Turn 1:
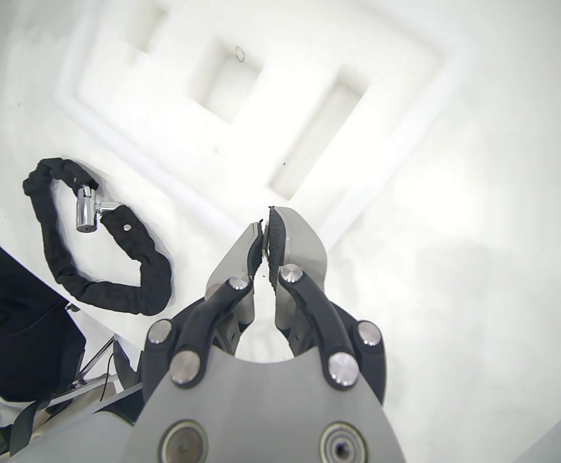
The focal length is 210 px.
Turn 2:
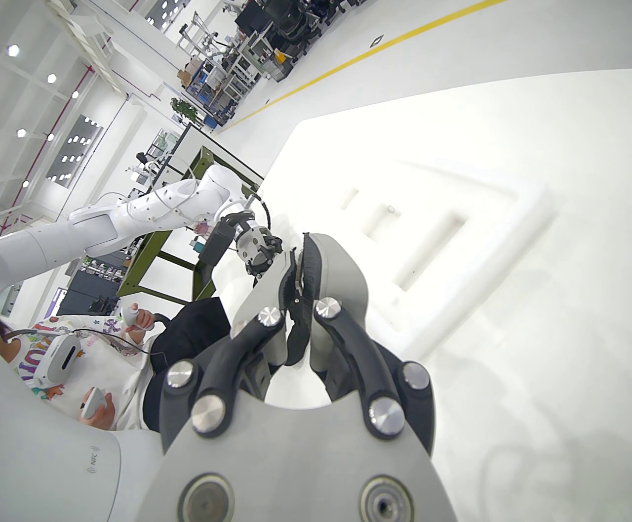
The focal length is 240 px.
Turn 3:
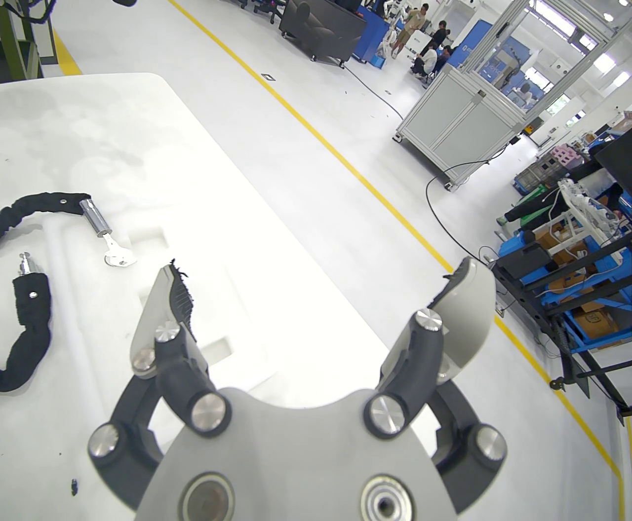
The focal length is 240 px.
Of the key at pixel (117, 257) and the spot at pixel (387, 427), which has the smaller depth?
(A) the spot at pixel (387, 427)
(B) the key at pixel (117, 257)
(A) the spot at pixel (387, 427)
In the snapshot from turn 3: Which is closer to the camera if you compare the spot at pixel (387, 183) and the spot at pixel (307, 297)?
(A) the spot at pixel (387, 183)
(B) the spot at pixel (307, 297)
(B) the spot at pixel (307, 297)
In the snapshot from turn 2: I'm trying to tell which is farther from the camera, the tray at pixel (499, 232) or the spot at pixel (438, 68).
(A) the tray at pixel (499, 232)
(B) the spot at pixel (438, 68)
(B) the spot at pixel (438, 68)
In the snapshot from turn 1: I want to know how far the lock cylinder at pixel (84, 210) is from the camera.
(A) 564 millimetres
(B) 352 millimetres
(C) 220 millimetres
(C) 220 millimetres
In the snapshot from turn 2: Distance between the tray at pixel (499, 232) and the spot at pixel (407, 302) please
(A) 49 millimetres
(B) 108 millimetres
(B) 108 millimetres
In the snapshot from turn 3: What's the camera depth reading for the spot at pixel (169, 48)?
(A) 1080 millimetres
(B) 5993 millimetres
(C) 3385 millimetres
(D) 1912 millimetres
(D) 1912 millimetres
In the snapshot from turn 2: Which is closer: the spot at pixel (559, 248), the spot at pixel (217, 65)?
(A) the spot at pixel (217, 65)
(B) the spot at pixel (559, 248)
(B) the spot at pixel (559, 248)
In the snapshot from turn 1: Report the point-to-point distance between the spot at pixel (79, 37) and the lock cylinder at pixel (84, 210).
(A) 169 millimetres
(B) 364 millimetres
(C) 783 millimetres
(A) 169 millimetres
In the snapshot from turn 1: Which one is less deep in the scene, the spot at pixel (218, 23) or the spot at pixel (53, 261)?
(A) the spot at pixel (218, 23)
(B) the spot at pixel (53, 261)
(A) the spot at pixel (218, 23)
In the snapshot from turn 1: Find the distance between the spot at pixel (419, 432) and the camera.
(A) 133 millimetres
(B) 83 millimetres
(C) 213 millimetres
(C) 213 millimetres
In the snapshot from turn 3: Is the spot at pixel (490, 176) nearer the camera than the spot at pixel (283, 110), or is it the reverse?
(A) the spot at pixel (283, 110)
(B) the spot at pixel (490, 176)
(A) the spot at pixel (283, 110)
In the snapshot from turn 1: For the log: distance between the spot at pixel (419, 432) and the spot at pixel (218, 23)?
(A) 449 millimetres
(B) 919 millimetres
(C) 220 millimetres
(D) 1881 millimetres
(A) 449 millimetres
